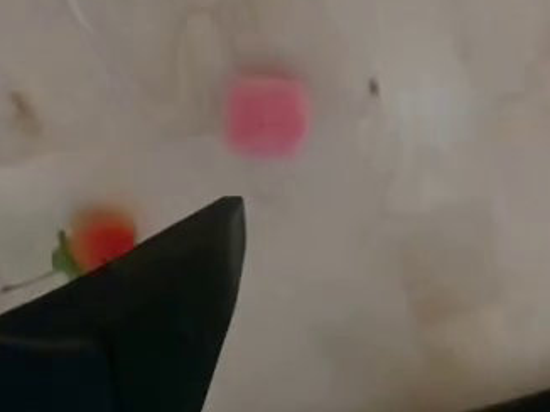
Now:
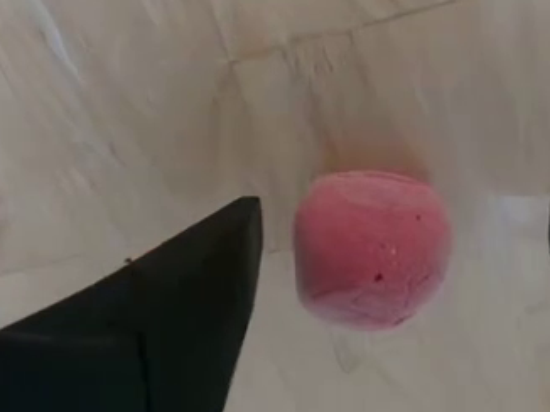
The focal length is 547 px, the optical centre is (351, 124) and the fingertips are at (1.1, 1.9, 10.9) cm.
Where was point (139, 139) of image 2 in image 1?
[129, 65]
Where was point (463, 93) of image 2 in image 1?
[314, 31]
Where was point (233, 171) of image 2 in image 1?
[187, 81]
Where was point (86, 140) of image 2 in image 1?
[95, 67]
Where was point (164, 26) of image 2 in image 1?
out of view
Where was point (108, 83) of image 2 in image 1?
[110, 32]
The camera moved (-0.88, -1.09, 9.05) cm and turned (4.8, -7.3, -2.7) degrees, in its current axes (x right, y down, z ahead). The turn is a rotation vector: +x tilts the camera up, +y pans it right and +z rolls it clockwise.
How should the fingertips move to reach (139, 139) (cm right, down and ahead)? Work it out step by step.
Match in image 1: (129, 65)
Lens distortion: small
With the camera's turn undone = (129, 65) rotated by (-4.8, 7.3, 2.7) degrees = (209, 104)
Disparity in x = 209 - 139 = 70 px
Pixels from centre = 209 - 351 = -142 px
Depth = (focal length · move right - pixels from centre · move ahead) / disparity = (547 · (-0.88) - (-142) · 9.05) / 70 = (-481.36 - (-1285.1)) / 70 = 803.74 / 70 = 11.5 cm
Right of the camera = (x - centre x) · depth / focal length = (139 - 351) · 11.5 / 547 = -4.5 cm
Down from the camera = (y - centre y) · depth / focal length = (139 - 124) · 11.5 / 547 = 0.3 cm
From the fingertips = (right, down, depth) - fingertips = (-4.5, 0.3, 11.5) - (1.1, 1.9, 10.9) = (-5.6, -1.6, 0.6) cm
If I closed now, would that point be between the fingertips? no
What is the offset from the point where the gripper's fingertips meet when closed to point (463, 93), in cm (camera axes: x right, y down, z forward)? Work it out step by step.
Match in image 1: (314, 31)
Lens distortion: small
With the camera's turn undone = (314, 31) rotated by (-4.8, 7.3, 2.7) degrees = (387, 78)
Disparity in x = 387 - 463 = -76 px
Pixels from centre = 387 - 351 = 36 px
Depth = (focal length · move right - pixels from centre · move ahead) / disparity = (547 · (-0.88) - 36 · 9.05) / (-76) = (-481.36 - 325.8) / (-76) = -807.16 / (-76) = 10.6 cm
Right of the camera = (x - centre x) · depth / focal length = (463 - 351) · 10.6 / 547 = 2.2 cm
Down from the camera = (y - centre y) · depth / focal length = (93 - 124) · 10.6 / 547 = -0.6 cm
From the fingertips = (right, down, depth) - fingertips = (2.2, -0.6, 10.6) - (1.1, 1.9, 10.9) = (1.1, -2.5, -0.3) cm
If I closed now, would that point be between the fingertips? no
